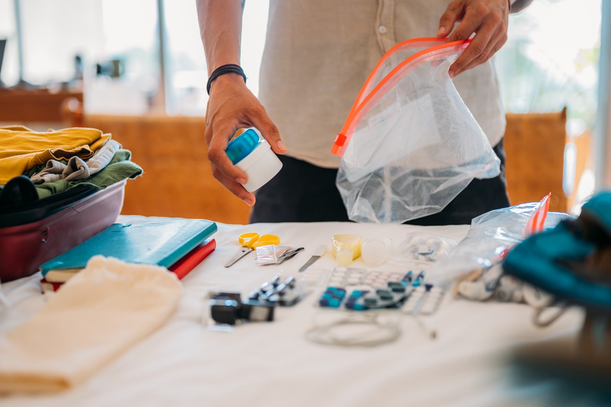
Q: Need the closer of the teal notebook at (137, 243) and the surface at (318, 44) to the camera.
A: the teal notebook at (137, 243)
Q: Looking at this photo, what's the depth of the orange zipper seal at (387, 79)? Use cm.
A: 99 centimetres
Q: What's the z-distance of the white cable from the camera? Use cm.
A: 75 centimetres
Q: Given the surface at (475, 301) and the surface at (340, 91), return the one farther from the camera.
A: the surface at (340, 91)
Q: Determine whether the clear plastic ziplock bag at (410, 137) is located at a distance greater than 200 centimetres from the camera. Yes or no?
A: no
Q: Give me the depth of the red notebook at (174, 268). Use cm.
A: 91 centimetres
